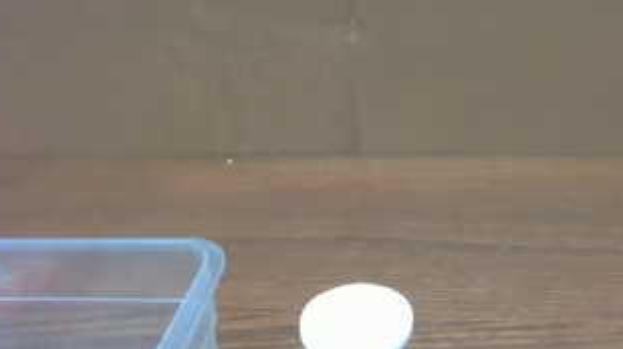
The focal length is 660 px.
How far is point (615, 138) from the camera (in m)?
0.609
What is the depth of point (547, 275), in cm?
44.9
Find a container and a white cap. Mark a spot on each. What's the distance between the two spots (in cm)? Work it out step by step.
Container: at (7, 313), depth ~ 34.5 cm
White cap: at (355, 321), depth ~ 19.8 cm
Difference across the image ~ 19.6 cm
Depth difference = 34.5 - 19.8 = 14.7 cm
Straight-line distance = sqrt(difference across the image**2 + depth difference**2) = sqrt(19.6**2 + 14.7**2) = 24.5 cm
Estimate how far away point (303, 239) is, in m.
0.509
